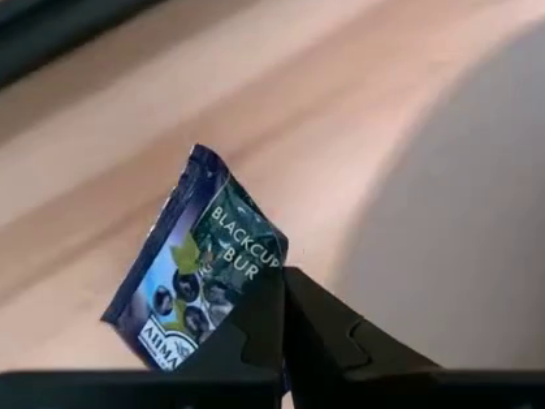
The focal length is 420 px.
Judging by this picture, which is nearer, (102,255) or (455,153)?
(102,255)

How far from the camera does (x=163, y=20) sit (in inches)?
6.04

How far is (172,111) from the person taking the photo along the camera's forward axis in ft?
0.52

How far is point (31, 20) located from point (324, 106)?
10.9cm

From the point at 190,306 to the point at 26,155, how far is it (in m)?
0.09

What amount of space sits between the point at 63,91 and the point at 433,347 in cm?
19.5

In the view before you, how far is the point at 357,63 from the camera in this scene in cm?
17.6

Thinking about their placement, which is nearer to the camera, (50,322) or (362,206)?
(50,322)

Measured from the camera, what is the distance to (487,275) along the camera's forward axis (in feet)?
0.68

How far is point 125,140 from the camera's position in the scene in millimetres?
156

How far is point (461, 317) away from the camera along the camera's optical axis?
0.20 metres

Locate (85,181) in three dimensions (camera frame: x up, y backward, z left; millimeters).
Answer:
(9, -154, 71)

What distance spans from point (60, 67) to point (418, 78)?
0.14 m

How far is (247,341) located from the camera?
0.07 m

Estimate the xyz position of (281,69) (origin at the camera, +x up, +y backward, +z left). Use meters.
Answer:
(0.053, -0.168, -0.003)

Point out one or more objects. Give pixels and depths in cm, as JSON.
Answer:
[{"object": "dark navy blackcurrant tea packet", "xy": [198, 258], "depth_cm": 11.6}]

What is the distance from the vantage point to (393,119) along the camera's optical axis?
0.18m

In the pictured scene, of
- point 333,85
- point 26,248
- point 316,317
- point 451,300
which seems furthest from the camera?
point 451,300
